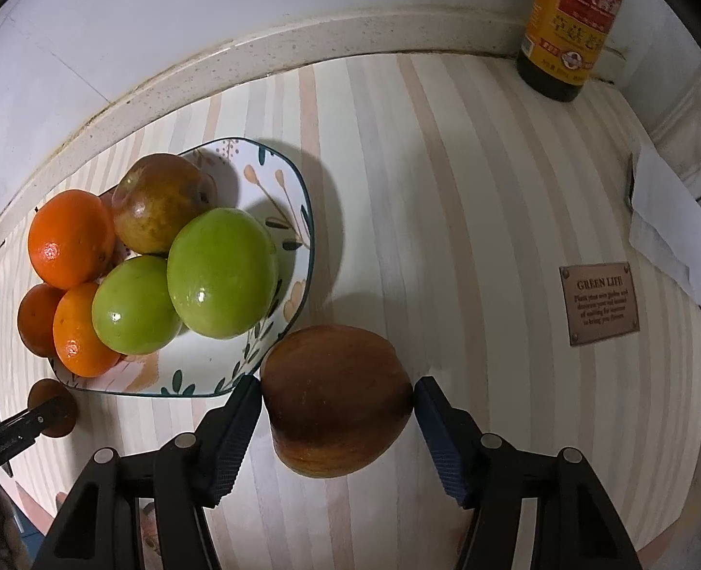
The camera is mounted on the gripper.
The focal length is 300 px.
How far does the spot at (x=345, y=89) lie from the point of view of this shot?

~7.6 inches

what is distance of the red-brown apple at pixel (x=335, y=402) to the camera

~3.6 inches

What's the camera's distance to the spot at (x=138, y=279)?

~4.7 inches

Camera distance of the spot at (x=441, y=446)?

~3.0 inches

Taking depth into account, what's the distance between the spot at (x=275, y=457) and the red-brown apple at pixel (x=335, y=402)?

~3.5 inches

